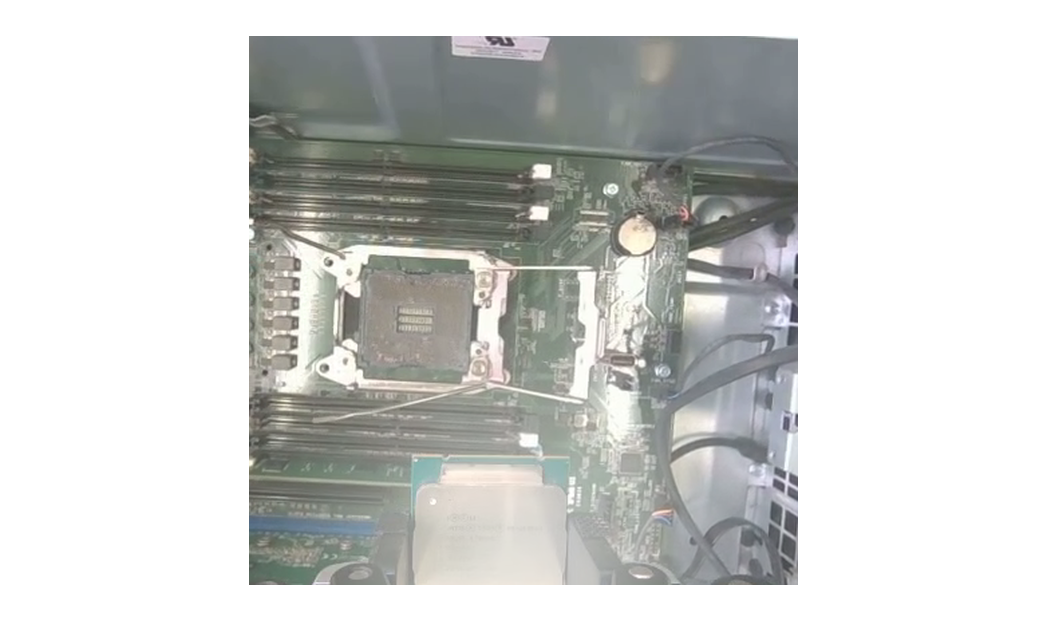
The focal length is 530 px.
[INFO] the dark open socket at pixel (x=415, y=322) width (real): 59mm.
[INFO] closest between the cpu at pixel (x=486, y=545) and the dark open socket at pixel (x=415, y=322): The cpu.
